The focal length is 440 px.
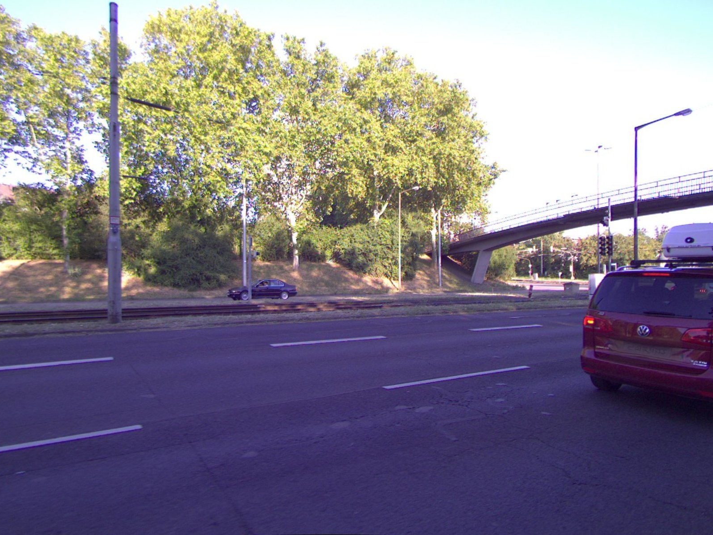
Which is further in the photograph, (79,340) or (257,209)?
(257,209)

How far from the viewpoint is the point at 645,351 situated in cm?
511

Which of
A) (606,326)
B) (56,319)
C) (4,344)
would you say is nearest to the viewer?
(606,326)

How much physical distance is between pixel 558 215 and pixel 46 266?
141 feet

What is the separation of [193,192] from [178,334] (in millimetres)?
28232

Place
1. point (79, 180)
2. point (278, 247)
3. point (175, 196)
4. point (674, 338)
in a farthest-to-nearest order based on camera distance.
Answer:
point (278, 247)
point (175, 196)
point (79, 180)
point (674, 338)

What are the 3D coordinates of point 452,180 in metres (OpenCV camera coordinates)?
(11.62, -10.14, 54.32)

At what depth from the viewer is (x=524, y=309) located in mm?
16482

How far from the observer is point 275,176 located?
148ft

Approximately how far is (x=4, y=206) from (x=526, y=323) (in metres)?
39.1

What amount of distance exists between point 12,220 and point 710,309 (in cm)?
4243

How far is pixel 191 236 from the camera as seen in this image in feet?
117

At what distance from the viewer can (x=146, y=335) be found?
28.0 ft

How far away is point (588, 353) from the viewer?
18.4ft

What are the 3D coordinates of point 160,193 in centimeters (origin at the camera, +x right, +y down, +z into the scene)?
(-1879, -679, 4102)

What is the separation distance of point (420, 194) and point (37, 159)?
40470mm

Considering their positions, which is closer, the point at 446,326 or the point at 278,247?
the point at 446,326

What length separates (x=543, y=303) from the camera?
19.2 metres

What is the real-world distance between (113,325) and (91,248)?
32621 millimetres

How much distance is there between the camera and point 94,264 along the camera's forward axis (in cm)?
3419

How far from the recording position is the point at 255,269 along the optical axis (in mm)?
40987

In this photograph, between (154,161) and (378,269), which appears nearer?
(154,161)

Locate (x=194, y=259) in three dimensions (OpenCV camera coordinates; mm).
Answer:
(-13512, -670, 35757)
